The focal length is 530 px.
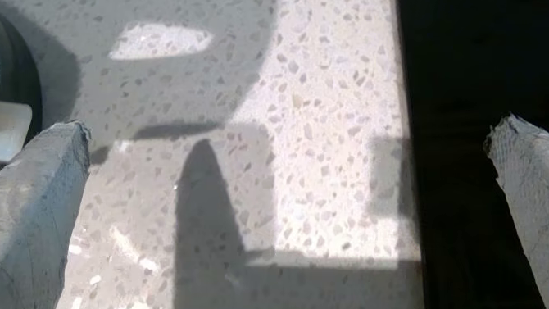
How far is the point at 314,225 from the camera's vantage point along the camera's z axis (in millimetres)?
177

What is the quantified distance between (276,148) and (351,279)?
5.1 centimetres

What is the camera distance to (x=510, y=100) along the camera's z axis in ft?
0.588

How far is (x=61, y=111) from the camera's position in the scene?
0.201 metres

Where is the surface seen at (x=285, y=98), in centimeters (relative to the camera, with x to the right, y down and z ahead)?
(0.4, -2.0, 19.4)

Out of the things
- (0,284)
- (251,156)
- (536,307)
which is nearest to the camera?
(0,284)

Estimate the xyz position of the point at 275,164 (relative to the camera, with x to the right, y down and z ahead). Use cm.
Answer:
(0.0, 0.3, 18.6)

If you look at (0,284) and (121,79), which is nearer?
(0,284)

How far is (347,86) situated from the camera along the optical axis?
192 mm

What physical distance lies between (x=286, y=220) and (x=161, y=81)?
0.238 ft

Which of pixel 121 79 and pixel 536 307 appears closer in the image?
pixel 536 307

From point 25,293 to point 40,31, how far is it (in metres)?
0.159

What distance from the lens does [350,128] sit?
187 millimetres

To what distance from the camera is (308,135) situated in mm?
188

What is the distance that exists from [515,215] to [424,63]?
0.082 metres

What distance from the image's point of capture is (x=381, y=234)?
6.83 inches

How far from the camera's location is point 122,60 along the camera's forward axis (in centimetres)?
20.8

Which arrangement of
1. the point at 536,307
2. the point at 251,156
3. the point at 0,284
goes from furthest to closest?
the point at 251,156, the point at 536,307, the point at 0,284

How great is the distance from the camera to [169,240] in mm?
180

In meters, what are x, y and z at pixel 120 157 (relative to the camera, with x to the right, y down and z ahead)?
(-0.056, 0.001, 0.193)

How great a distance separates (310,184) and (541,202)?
8.6 centimetres

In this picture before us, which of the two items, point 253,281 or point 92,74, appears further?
point 92,74
